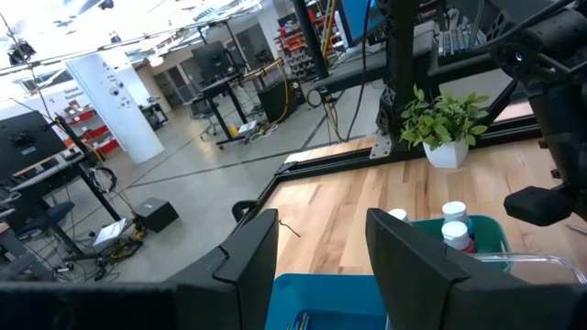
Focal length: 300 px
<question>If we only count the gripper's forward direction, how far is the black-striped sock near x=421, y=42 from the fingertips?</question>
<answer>no black-striped sock visible</answer>
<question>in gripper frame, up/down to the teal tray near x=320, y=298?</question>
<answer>10.6 inches down</answer>
